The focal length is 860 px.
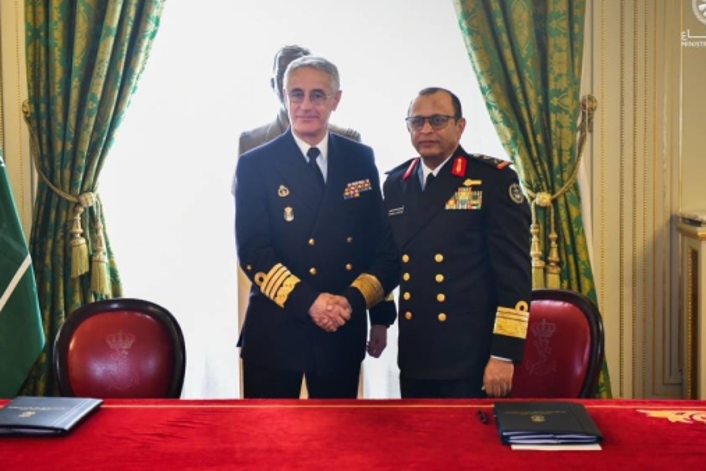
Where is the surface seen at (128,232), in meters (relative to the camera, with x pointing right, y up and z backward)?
(-0.99, 0.02, -3.79)

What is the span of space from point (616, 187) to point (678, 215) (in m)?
0.29

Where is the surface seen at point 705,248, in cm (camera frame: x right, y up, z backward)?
(140, -5, -341)

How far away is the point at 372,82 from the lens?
12.1 feet

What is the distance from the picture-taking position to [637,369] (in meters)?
3.75

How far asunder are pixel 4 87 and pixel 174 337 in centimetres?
198

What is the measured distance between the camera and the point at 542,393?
2.26 meters

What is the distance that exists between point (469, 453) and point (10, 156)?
2.84 metres

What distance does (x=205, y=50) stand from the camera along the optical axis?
3703mm

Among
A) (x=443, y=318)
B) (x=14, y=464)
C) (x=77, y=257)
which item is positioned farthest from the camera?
(x=77, y=257)

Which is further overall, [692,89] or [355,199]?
[692,89]

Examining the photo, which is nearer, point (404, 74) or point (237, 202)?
point (237, 202)

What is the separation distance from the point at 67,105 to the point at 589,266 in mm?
2320

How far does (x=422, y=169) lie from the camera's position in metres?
2.30

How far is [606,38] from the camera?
12.1 ft

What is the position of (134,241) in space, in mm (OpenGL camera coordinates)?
(-965, -28, -3787)

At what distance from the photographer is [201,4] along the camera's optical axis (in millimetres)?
3702

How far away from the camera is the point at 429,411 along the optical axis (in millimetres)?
1824

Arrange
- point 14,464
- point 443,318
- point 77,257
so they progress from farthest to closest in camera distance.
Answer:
1. point 77,257
2. point 443,318
3. point 14,464

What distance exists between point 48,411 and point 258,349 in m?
0.78

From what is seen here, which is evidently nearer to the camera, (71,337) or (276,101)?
(71,337)

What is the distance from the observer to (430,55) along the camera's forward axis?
3726mm

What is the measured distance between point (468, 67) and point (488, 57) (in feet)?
0.52
